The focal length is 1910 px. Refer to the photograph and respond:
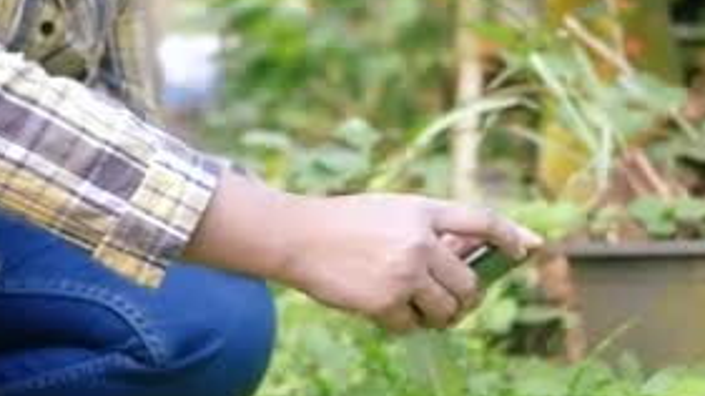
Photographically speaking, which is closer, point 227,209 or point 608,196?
point 227,209

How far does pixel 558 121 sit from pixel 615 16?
0.19 meters

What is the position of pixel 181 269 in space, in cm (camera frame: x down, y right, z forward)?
(7, -16, 183)

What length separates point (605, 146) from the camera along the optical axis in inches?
106

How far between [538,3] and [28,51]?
324 cm

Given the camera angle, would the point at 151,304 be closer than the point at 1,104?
No

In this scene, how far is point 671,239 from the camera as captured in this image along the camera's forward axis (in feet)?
8.32

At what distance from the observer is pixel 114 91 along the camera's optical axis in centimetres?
192

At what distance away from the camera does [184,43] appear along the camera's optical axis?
7.87 metres

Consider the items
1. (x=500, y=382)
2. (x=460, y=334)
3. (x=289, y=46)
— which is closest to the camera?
(x=500, y=382)

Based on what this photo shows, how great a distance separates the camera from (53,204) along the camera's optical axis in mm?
1306

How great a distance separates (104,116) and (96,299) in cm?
49

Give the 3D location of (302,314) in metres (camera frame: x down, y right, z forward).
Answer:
(0.18, -0.08, 2.98)

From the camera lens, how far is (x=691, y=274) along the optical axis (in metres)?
2.37

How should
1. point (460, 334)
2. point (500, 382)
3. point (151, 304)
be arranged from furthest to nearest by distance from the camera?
point (460, 334), point (500, 382), point (151, 304)

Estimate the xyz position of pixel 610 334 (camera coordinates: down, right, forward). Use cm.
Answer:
(17, 32, 240)

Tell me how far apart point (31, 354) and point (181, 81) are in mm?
5505

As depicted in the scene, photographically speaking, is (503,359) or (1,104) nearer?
(1,104)

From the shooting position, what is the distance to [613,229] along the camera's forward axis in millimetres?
2638

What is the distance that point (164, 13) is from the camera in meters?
9.05

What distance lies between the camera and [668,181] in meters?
2.74

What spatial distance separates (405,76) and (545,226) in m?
3.42

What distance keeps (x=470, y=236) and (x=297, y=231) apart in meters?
0.14
